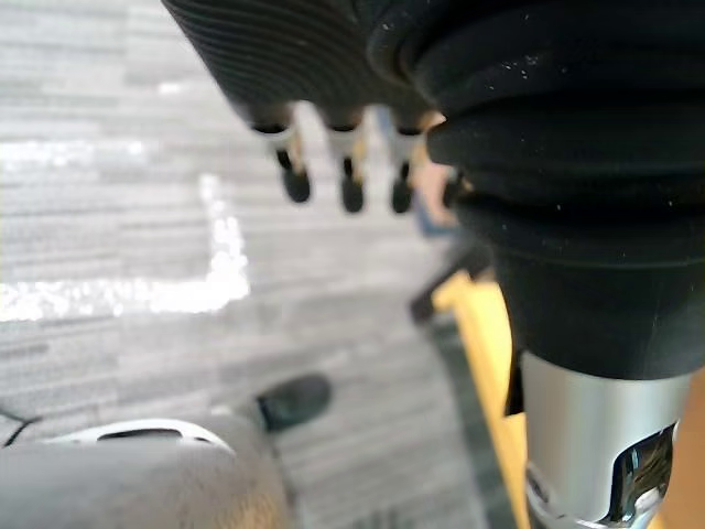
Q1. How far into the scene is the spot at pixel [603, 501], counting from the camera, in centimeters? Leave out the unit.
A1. 7.5

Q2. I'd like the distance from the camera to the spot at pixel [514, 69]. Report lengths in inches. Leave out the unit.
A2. 1.9

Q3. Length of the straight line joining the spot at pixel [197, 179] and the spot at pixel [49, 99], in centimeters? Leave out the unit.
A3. 28.1

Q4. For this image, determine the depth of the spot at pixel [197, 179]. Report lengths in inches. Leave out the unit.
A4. 23.6

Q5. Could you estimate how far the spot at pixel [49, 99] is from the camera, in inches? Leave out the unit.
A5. 22.5

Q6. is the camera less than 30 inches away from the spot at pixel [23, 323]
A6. Yes

